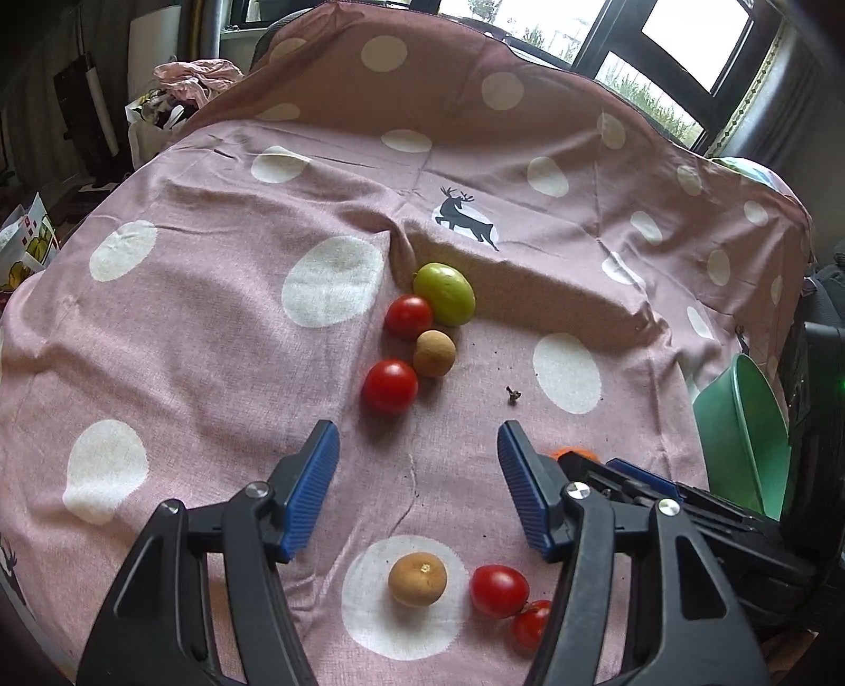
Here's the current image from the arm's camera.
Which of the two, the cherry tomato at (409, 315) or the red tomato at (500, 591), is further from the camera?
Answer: The cherry tomato is farther.
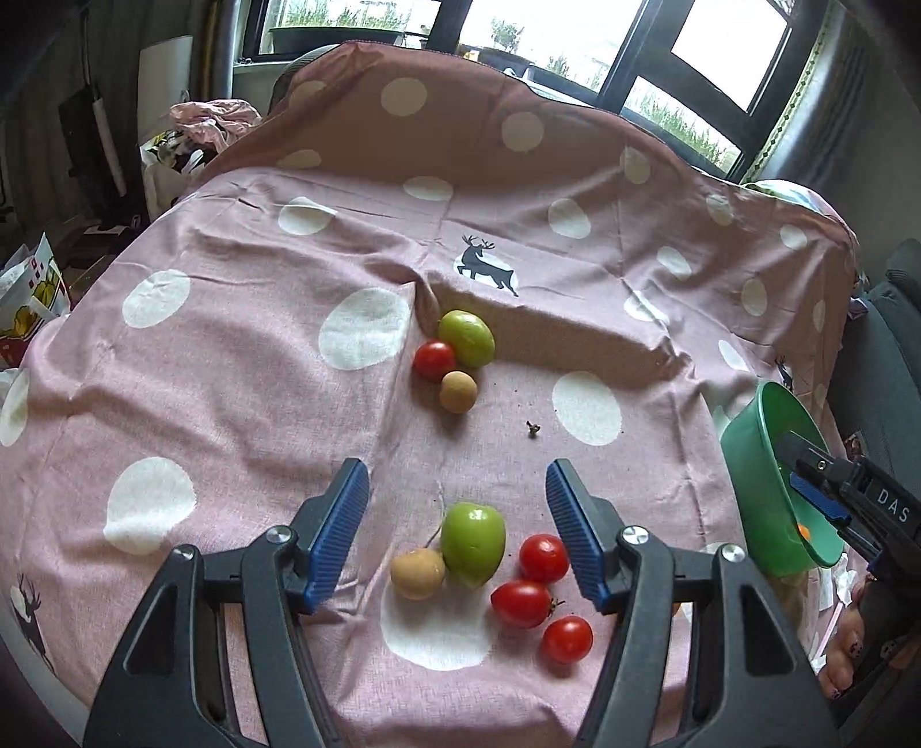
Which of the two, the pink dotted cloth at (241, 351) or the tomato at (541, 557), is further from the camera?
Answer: The pink dotted cloth is farther.
